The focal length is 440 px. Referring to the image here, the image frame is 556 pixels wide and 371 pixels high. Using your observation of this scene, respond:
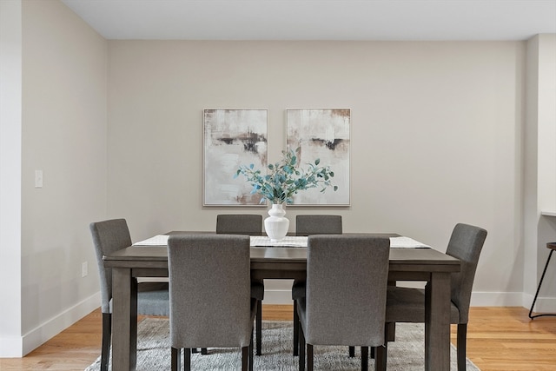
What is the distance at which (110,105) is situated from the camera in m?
4.25

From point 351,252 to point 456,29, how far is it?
2.77 meters

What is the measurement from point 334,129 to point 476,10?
1509 millimetres

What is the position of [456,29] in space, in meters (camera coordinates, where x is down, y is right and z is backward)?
(-1.37, 1.57, -3.88)

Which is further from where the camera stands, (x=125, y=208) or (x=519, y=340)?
(x=125, y=208)

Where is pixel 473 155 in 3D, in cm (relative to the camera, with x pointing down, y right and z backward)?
(-29, 185, -420)

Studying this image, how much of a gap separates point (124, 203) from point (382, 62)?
2.82 metres

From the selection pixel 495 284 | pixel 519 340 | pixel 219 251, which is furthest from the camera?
pixel 495 284

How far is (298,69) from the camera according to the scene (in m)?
4.22

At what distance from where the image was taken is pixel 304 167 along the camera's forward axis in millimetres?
4195

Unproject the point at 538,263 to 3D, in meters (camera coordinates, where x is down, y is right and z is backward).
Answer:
(0.71, 2.37, -4.02)

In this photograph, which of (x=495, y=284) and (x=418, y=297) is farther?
(x=495, y=284)

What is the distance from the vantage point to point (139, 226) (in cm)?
426

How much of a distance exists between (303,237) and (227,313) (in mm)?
1088

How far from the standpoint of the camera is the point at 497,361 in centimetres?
283

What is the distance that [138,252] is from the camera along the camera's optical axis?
2381mm

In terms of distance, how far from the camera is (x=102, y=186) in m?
4.19

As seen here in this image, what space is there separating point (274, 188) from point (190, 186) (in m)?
1.70

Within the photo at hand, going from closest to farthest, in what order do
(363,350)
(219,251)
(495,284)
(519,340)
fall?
(219,251) < (363,350) < (519,340) < (495,284)

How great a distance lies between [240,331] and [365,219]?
7.67 feet

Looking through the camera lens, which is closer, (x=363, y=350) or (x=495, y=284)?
(x=363, y=350)

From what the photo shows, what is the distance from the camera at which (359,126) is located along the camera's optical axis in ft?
13.8

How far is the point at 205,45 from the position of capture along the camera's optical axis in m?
4.23
